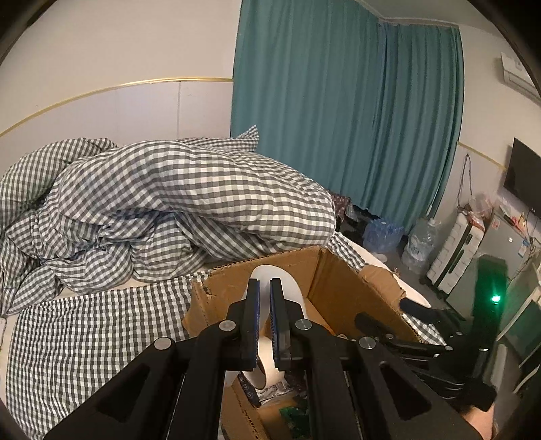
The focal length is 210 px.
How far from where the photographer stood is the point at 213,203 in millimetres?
340

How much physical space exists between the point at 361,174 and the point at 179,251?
2.206 m

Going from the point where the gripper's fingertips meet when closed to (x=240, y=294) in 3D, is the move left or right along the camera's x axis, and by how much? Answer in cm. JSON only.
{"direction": "left", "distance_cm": 3.8}

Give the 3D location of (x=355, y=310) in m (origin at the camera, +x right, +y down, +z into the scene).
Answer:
(0.165, 0.140, 0.326)

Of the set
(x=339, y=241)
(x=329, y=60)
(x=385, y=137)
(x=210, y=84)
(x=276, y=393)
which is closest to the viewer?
(x=276, y=393)

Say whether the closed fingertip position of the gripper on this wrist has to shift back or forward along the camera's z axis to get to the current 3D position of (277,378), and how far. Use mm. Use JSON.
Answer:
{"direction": "forward", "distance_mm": 111}

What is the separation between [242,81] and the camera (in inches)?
43.31

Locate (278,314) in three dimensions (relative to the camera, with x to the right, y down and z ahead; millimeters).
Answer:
(7, 36, 87)

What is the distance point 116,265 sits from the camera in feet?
1.359

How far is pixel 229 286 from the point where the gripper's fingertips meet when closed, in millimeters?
224

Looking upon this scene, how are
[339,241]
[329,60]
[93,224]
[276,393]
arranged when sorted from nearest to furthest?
[276,393] < [93,224] < [339,241] < [329,60]

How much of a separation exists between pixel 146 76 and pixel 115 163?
0.965 m

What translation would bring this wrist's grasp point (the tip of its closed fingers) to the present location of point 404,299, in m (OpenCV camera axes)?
(0.177, 0.049, 0.076)

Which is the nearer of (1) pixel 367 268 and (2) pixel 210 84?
(1) pixel 367 268

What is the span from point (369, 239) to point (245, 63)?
5.510 feet

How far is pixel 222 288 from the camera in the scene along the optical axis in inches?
13.15

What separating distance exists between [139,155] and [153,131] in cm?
92.1

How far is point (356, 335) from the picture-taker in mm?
322

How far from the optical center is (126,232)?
0.385 meters

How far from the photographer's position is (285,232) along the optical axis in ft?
1.161

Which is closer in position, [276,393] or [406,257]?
[276,393]

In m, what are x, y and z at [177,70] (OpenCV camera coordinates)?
(-0.489, -0.925, 0.855)

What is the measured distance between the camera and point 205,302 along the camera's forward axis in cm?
28.0

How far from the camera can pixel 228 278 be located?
33.0 centimetres

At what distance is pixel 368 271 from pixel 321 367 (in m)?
0.298

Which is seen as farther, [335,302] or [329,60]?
[329,60]

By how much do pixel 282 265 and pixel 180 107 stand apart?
1.132 metres
